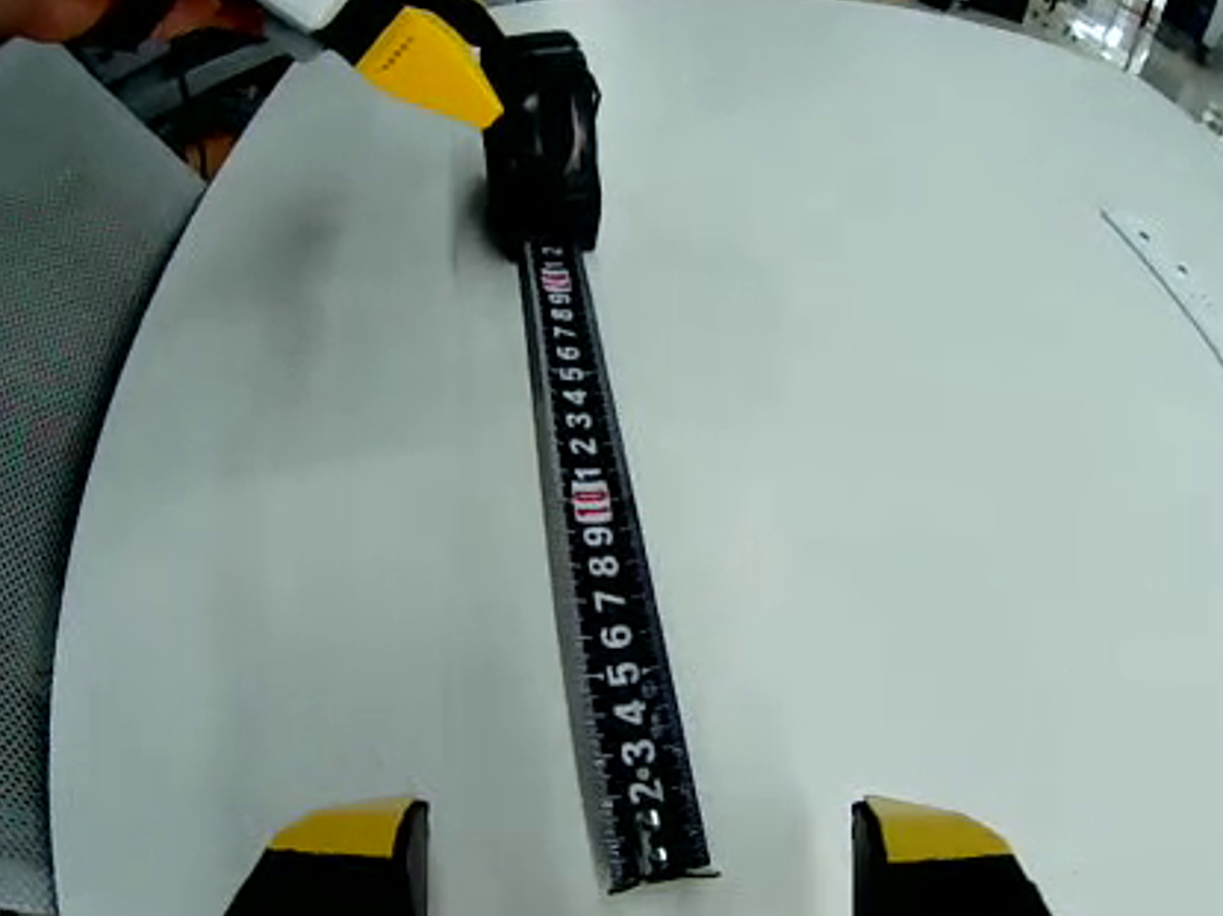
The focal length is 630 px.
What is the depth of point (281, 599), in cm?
17.4
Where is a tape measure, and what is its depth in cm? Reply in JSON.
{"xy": [620, 690], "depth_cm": 14.8}
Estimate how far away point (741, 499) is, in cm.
18.7
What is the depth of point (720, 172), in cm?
27.5
